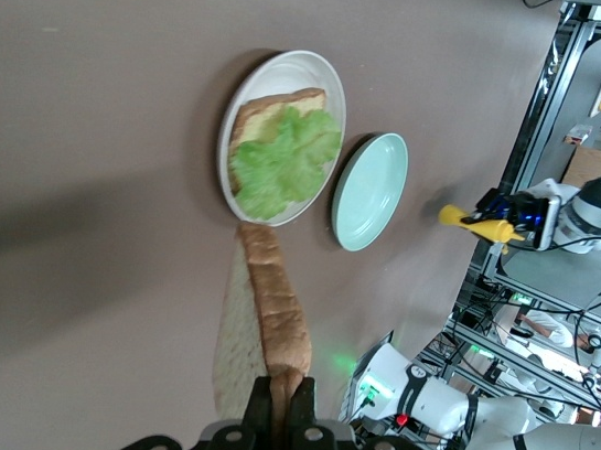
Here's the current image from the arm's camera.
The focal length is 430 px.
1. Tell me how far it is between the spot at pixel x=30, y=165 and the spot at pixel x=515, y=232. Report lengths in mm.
890 mm
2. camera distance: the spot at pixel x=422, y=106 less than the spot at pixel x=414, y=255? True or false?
true
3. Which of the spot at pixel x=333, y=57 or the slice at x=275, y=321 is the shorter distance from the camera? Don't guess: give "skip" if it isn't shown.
the slice at x=275, y=321
